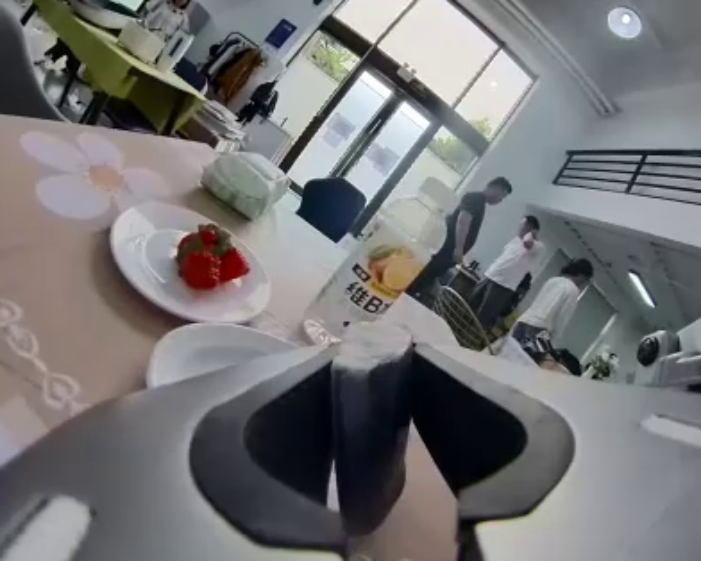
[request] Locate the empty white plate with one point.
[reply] column 197, row 347
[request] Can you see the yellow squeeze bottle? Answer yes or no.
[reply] no
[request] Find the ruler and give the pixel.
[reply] can't see any ruler
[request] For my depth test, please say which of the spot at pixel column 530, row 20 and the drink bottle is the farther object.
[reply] the spot at pixel column 530, row 20
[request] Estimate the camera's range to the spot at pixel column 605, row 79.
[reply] approximately 256 centimetres
